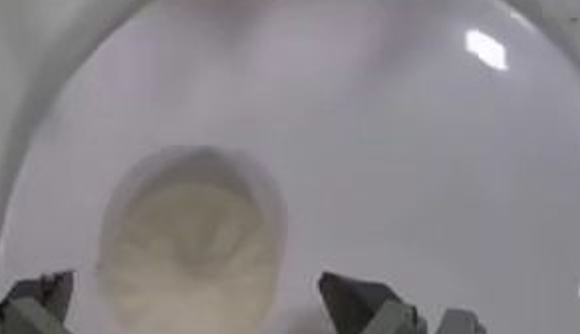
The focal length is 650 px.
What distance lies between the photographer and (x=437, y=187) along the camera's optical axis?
0.36m

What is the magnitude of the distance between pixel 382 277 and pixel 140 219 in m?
0.13

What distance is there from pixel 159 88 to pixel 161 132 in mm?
21

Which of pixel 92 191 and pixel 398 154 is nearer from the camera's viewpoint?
pixel 92 191

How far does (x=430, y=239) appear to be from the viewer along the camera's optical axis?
358 mm

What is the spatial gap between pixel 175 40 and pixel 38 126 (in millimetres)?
79

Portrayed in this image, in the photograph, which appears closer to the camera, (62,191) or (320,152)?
(62,191)

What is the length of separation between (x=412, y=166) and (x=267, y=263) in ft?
0.29

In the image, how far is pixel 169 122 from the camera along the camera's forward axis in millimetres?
309

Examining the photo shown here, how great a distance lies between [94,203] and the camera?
29.9cm

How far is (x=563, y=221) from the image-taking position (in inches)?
14.56

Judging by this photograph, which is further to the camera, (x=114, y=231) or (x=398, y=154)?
(x=398, y=154)

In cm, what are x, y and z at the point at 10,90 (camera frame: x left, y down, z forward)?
(13.4, -3.7, 29.5)

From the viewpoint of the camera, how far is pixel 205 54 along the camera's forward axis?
308mm

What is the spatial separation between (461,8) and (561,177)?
0.336 feet

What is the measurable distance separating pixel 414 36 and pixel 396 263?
0.380 ft

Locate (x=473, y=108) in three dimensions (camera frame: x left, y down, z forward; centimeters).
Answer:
(-9.1, -3.1, 35.3)

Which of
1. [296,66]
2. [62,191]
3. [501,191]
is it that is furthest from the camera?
[501,191]

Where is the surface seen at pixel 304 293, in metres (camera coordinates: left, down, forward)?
(-0.006, 0.064, 0.341)

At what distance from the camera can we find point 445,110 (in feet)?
1.15

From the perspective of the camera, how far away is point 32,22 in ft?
0.97

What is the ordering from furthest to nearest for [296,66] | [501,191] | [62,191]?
[501,191] > [296,66] > [62,191]

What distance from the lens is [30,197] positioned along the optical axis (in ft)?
0.92
